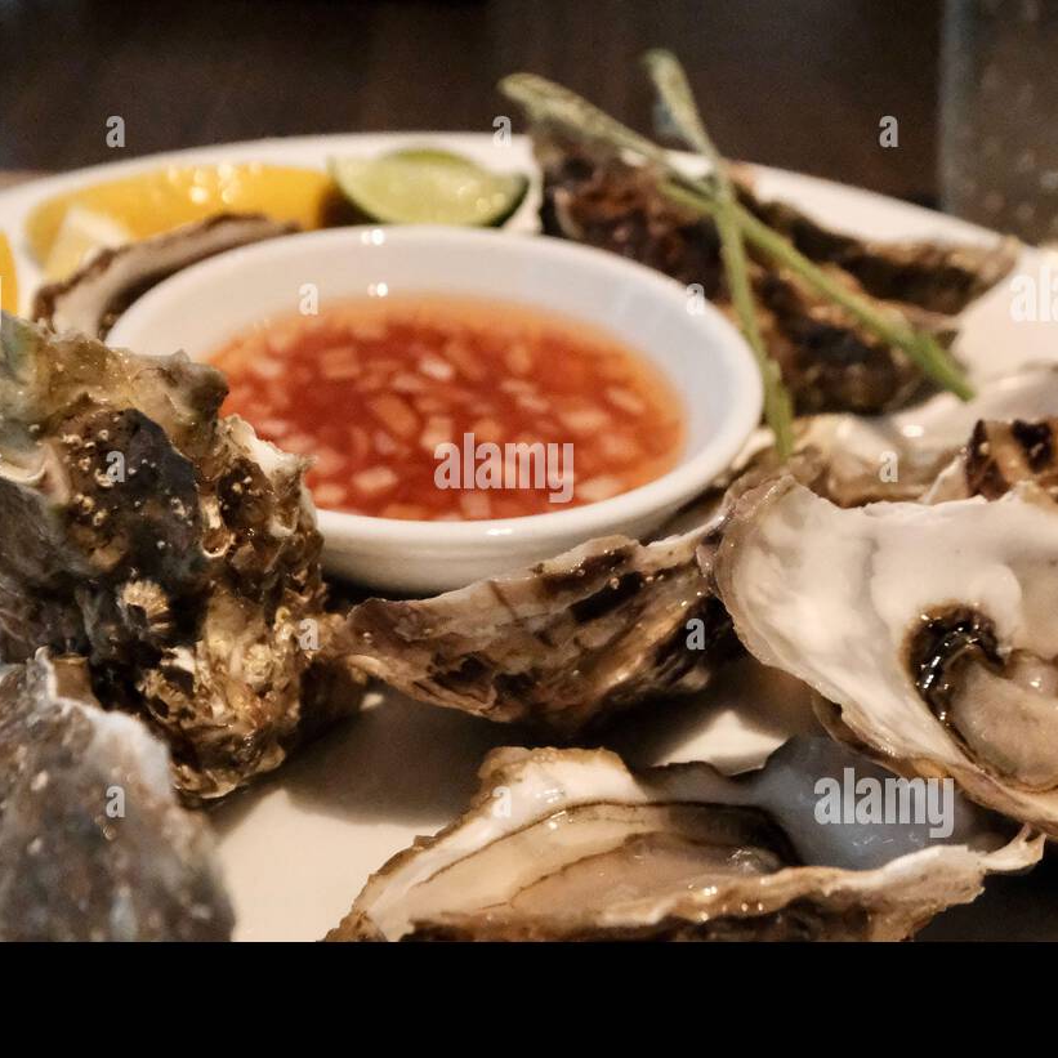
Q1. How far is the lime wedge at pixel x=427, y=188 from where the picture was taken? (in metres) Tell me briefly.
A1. Close to 0.298 metres.

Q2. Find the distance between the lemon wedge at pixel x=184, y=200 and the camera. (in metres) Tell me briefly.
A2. Roughly 0.285 metres from the viewpoint.

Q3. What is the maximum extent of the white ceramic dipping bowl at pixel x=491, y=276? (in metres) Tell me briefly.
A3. Looks like 0.097 metres.

